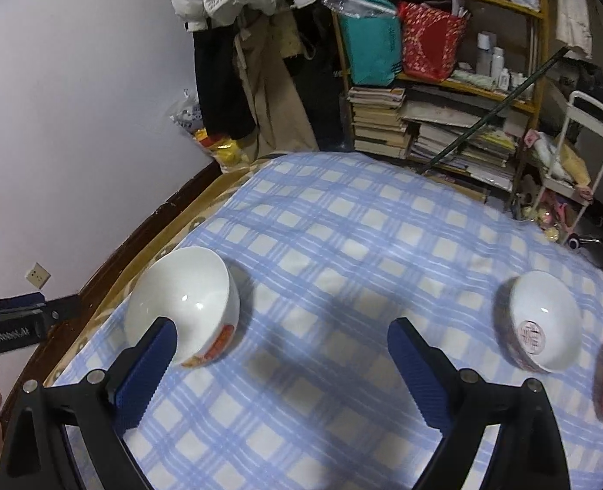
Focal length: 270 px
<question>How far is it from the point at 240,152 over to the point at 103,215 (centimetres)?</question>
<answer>61.8</answer>
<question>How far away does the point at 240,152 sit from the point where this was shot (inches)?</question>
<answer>39.7</answer>
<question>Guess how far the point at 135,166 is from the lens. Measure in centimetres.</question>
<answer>88.7</answer>
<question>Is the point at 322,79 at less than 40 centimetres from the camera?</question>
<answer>No.</answer>
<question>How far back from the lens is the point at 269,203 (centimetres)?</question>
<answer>39.3</answer>
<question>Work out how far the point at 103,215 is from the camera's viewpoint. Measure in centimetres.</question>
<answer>84.8</answer>
